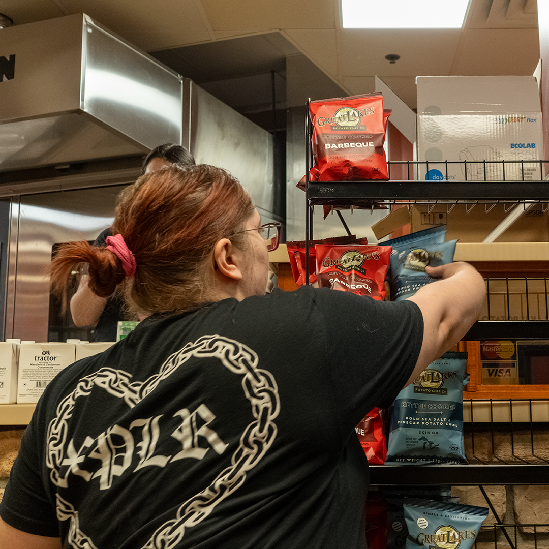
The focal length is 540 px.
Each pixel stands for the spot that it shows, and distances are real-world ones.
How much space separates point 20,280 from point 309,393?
298 centimetres

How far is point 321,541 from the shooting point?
0.73m

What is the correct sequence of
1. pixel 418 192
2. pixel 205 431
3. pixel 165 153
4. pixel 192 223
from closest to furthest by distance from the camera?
pixel 205 431 < pixel 192 223 < pixel 418 192 < pixel 165 153

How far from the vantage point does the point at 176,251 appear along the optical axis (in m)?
0.86

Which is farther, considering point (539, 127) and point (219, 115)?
point (219, 115)

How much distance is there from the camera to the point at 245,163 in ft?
11.2

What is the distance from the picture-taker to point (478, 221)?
147 centimetres

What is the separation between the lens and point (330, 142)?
45.4 inches

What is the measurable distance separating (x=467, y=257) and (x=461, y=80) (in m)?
0.44

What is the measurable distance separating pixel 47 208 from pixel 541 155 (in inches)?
111

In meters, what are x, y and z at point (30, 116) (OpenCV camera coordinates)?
(-1.14, -0.74, 2.50)

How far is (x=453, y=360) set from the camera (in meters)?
1.18

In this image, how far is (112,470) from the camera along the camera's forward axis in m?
0.73

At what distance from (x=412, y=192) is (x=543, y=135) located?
0.48 meters

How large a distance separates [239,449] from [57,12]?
273cm

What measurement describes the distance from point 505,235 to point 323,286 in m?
0.55

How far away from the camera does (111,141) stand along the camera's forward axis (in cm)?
273

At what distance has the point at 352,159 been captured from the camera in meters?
1.14

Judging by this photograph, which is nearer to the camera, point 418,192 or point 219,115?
point 418,192

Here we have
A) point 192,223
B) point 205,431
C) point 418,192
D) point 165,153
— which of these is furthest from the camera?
point 165,153

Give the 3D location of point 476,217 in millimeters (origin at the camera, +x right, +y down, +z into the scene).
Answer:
(553, -155, 1470)

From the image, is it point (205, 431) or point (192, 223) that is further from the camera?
point (192, 223)

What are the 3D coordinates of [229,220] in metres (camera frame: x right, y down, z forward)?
(-0.07, -0.09, 0.89)
